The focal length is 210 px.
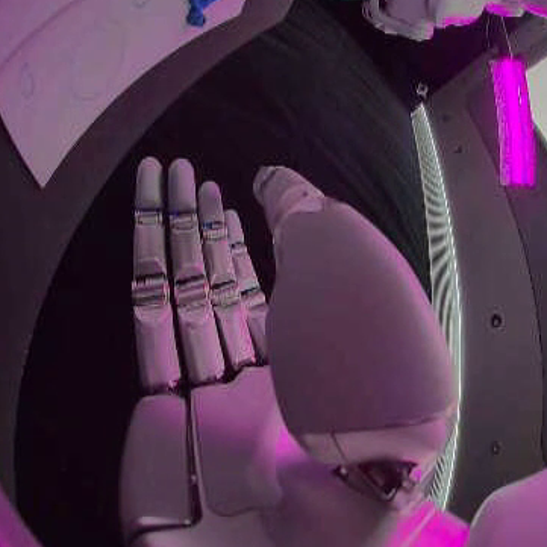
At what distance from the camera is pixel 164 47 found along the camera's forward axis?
0.172m

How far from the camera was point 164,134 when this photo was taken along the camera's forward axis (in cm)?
28.3

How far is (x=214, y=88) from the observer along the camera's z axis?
340mm

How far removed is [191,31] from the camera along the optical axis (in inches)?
7.52

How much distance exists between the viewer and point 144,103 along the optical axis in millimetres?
220

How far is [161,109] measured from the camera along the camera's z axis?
27.1 cm

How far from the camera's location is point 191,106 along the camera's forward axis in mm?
311
